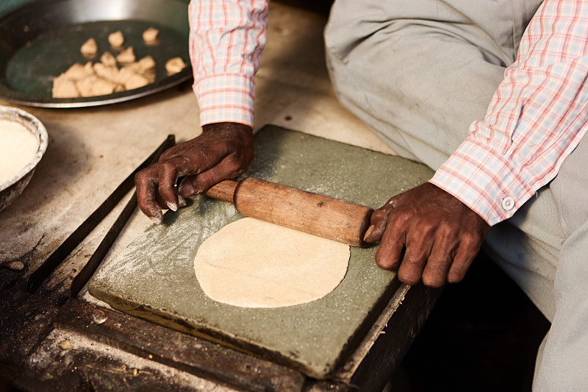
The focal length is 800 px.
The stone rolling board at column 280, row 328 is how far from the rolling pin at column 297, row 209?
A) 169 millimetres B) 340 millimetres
A)

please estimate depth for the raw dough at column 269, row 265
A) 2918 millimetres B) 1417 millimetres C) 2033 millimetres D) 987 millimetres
D)

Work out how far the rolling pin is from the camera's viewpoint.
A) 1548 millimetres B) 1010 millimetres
B)

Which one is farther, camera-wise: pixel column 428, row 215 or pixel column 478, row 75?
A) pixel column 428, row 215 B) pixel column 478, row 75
B)

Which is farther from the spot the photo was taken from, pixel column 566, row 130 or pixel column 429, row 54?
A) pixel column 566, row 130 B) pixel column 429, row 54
B)

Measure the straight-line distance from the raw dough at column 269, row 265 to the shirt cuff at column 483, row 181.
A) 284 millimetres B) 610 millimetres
A)

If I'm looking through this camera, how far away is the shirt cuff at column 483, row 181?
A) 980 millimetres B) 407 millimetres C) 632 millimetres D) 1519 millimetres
A)

